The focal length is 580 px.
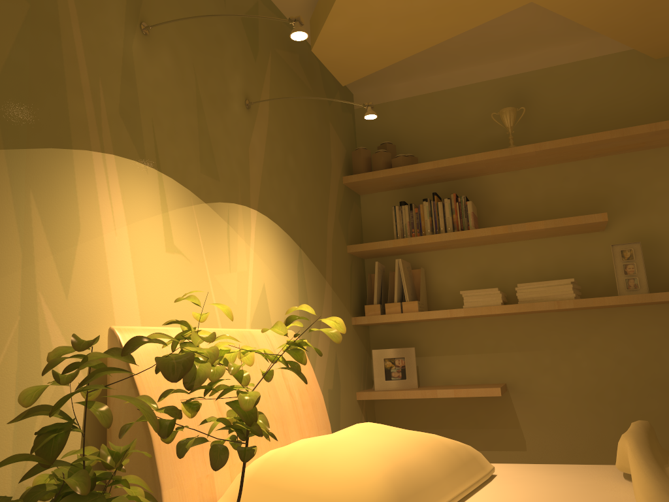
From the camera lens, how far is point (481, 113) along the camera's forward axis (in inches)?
133

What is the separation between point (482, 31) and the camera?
303cm

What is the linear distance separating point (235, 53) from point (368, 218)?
59.3 inches

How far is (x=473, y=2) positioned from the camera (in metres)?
2.34

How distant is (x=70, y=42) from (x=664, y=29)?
8.24 ft

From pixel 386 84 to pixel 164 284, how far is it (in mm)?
2342

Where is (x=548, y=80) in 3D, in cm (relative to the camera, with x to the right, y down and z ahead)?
(120, -96, 325)

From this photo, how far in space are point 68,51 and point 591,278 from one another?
264 centimetres

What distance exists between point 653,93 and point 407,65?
131 centimetres

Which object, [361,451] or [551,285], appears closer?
[361,451]

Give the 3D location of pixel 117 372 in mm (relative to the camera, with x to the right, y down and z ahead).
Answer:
(-255, 142, 681)

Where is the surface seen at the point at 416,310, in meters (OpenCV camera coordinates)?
(0.43, 0.32, 3.07)

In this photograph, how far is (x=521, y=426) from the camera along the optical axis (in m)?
3.06

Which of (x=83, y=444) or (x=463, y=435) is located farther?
(x=463, y=435)

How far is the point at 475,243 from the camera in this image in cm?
318

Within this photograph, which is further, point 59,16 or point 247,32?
point 247,32

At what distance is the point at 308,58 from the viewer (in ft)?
9.89

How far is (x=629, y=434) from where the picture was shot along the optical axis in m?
1.68

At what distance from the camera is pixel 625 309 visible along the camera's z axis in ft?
9.69

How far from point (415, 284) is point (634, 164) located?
1315mm

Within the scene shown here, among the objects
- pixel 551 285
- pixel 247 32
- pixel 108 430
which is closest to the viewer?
pixel 108 430

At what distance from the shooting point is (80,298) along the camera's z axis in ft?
4.57

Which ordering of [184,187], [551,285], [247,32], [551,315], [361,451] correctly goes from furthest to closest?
[551,315] → [551,285] → [247,32] → [184,187] → [361,451]
